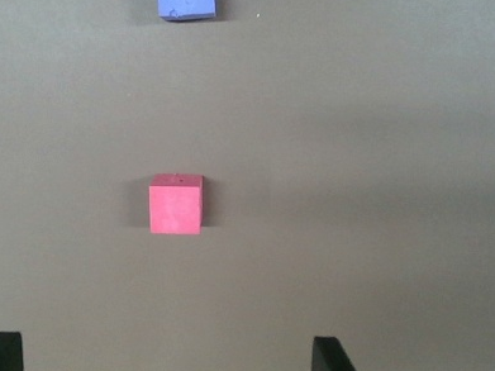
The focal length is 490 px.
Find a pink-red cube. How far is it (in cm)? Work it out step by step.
Position in the image: (176, 193)
Opposite edges: (176, 174), (176, 233)
Span in pixels = 233 - 174 = 59 px
True span: about 7.4 cm
Distance from the camera = focal length * true span / span in pixels = 490 * 7.4 / 59 = 61.5 cm
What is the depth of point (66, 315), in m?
0.688
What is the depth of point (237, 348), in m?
0.688
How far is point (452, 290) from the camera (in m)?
0.654
